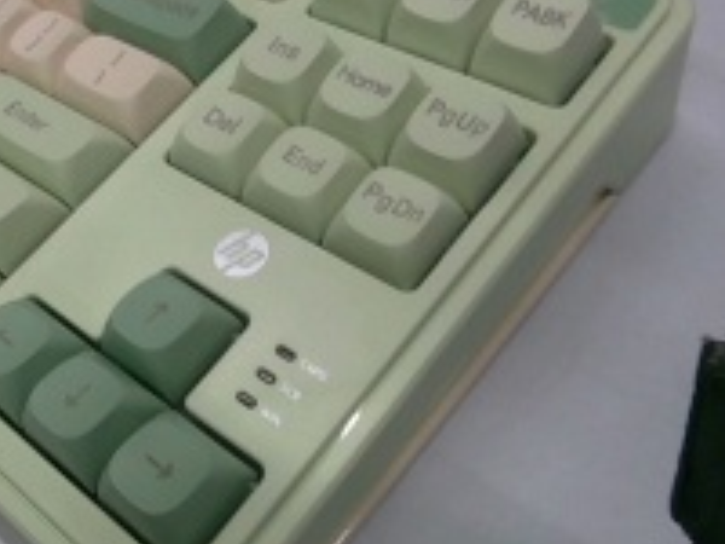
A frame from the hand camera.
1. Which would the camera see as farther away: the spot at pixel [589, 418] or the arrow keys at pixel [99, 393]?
spot at pixel [589, 418]
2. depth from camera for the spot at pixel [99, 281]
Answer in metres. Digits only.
0.137
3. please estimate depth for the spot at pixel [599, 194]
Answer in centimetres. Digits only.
16.2
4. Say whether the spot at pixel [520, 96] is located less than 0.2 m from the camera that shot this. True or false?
true
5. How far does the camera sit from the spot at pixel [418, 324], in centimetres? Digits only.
12.8
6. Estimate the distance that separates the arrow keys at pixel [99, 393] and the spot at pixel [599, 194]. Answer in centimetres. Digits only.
10.2
